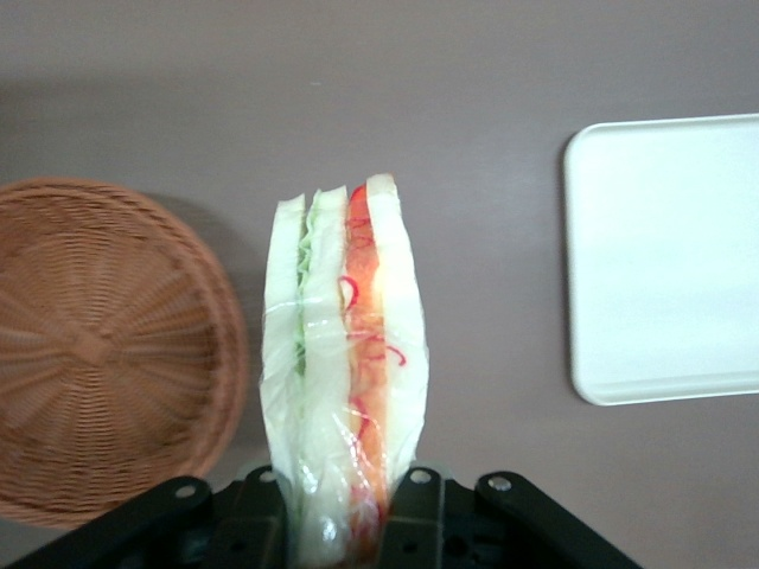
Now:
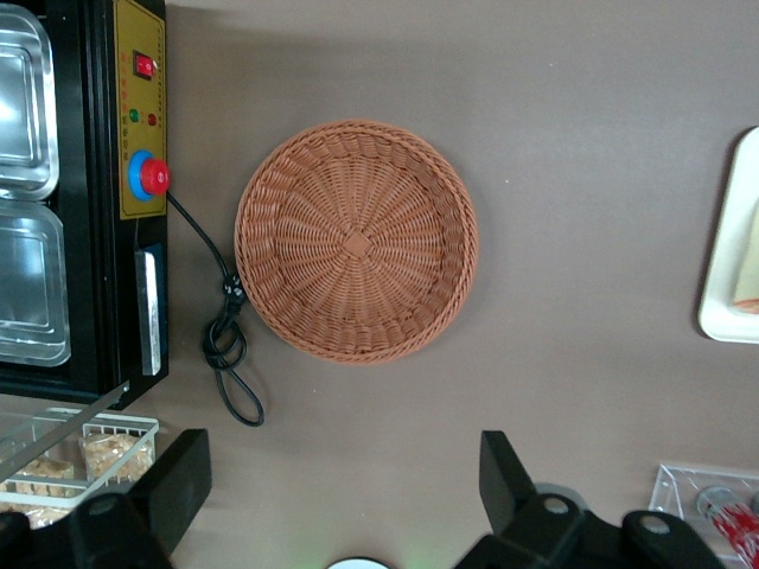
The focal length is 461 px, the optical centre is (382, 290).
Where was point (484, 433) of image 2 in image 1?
on the gripper
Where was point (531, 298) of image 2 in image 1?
hidden
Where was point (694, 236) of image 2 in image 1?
[544, 274]
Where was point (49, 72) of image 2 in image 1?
out of view
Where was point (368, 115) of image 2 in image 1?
[87, 173]
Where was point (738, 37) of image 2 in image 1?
[533, 31]
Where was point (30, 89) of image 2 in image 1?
out of view
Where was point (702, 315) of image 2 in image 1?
[577, 375]
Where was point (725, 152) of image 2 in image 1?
[553, 164]
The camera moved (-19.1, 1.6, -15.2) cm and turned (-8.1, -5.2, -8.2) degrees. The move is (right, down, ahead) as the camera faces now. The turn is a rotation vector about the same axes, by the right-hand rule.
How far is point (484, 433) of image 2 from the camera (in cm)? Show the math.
In image 1: it moves with the camera, so can't triangulate
Depth ≈ 14.3 cm
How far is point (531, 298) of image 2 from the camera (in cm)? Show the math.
In image 1: hidden, so can't triangulate
Depth ≈ 60.3 cm
